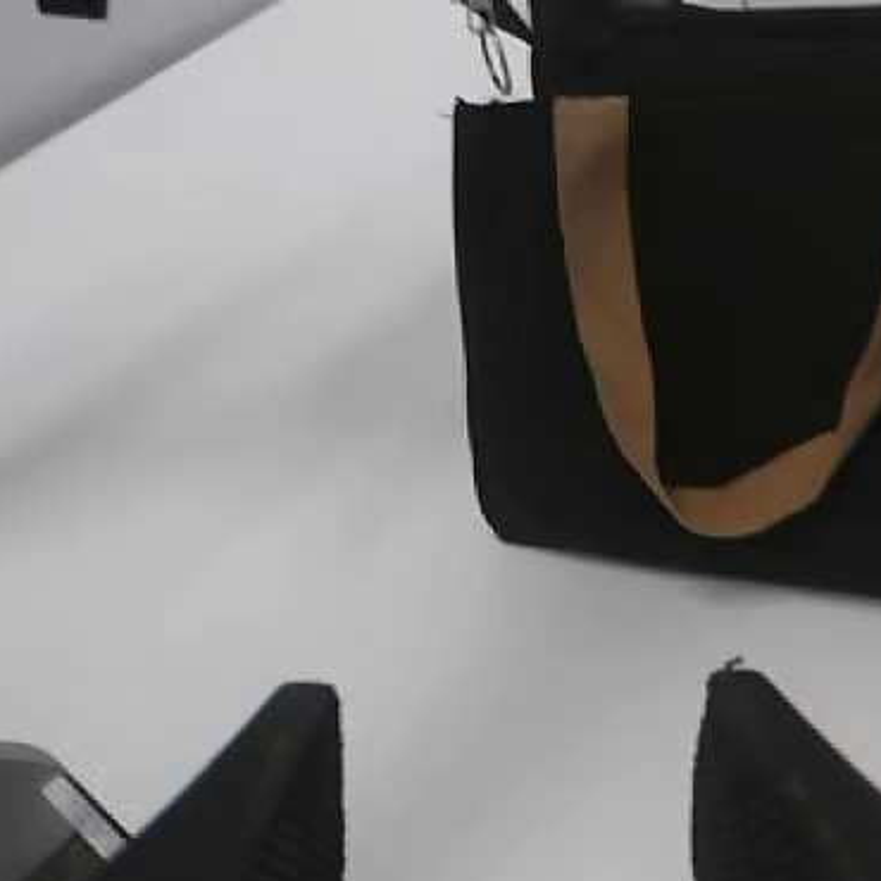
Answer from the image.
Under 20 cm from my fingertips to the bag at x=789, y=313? No.
